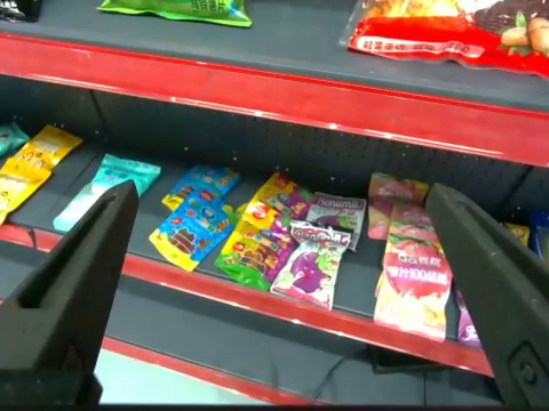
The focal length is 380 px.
The depth of the point at (204, 215) exceeds that of the point at (421, 322) by 10.1 cm.
For the point at (231, 317) versus the point at (386, 202), the deeper object is the point at (231, 317).
Looking through the camera, the point at (396, 57) is about 35.0 cm away.
In this photo, of the point at (479, 191) and the point at (158, 376), the one closer to the camera is the point at (479, 191).
The estimated distance from the point at (204, 215) to the point at (421, 322) is 42.2 cm.
A straight line from the point at (396, 57) to the point at (479, 191) would be 49.9 cm long.
